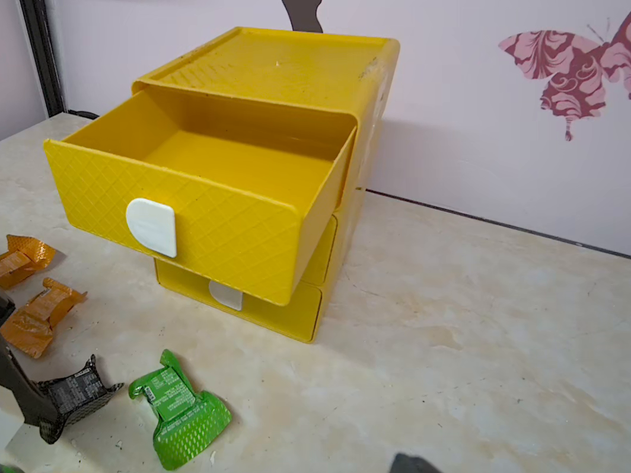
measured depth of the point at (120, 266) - 18.0 inches
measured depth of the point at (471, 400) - 15.9 inches
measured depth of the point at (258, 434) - 13.2 inches
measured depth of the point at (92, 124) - 10.9 inches
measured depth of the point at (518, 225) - 26.9 inches
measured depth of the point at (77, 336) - 14.4 inches
